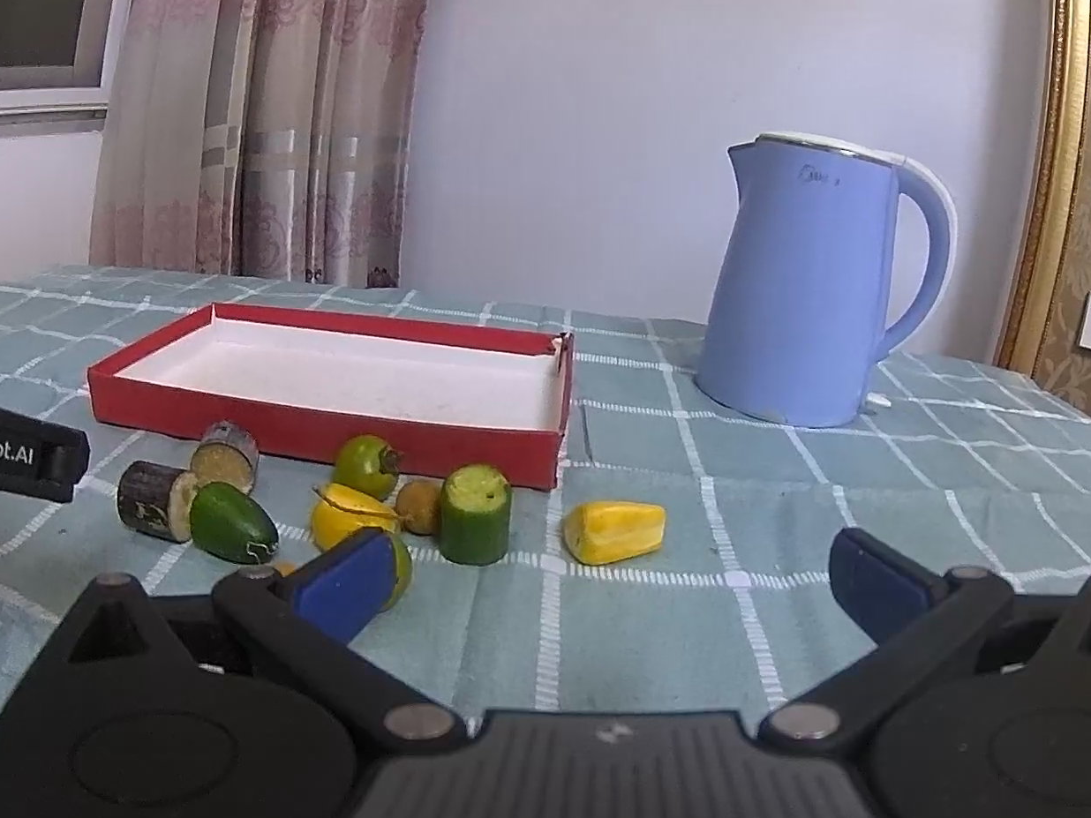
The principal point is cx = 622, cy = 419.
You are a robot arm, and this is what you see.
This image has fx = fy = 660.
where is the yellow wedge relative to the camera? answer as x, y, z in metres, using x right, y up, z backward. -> 0.002, -0.076, -0.305
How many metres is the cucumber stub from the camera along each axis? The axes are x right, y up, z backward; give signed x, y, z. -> -0.059, -0.063, -0.282
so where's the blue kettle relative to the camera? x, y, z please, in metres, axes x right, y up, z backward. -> 0.171, 0.072, -0.496
